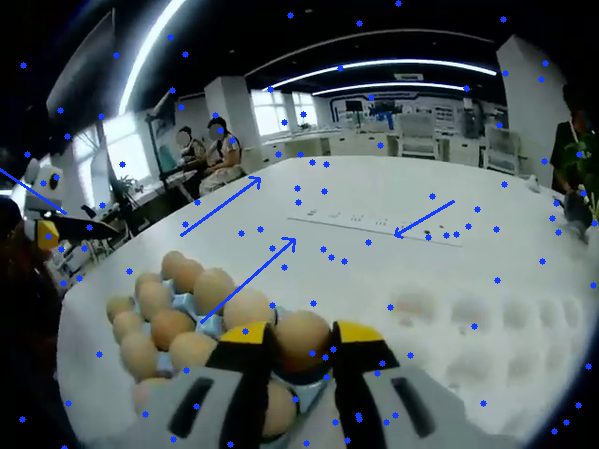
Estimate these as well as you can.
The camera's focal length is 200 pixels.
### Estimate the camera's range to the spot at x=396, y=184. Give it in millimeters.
~428 mm

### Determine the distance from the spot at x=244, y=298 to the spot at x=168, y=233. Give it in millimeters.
~402 mm

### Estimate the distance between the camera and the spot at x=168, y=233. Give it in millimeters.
~406 mm

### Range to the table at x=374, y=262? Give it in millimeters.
~214 mm

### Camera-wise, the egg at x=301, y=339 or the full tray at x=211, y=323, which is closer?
the egg

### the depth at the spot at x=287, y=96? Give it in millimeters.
~5230 mm

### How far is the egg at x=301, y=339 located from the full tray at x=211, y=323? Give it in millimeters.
~79 mm

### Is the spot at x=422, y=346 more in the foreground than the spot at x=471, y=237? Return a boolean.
true

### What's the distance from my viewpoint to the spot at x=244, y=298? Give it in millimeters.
~131 mm

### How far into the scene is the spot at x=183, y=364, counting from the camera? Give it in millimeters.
~83 mm

